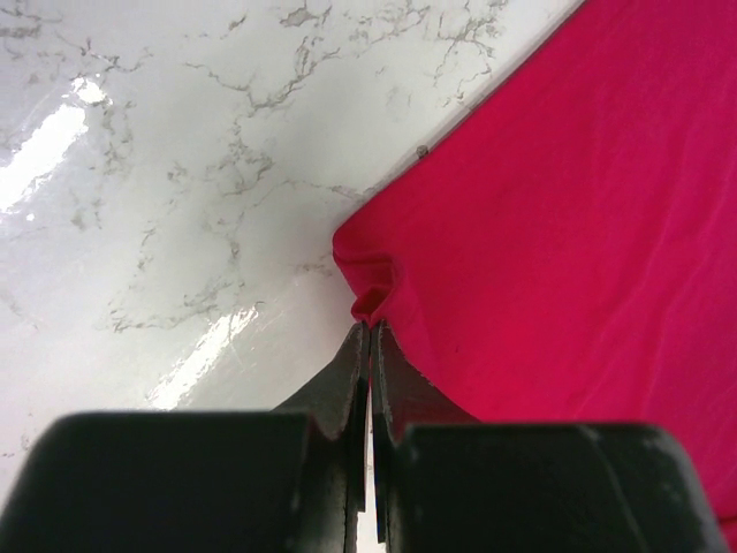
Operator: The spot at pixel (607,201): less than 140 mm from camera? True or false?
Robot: false
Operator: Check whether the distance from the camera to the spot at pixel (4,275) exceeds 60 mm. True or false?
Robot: true
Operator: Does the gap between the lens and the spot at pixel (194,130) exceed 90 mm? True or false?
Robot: true
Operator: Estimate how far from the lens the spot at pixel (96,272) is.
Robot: 154 mm
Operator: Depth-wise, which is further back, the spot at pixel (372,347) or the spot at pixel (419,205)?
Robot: the spot at pixel (419,205)
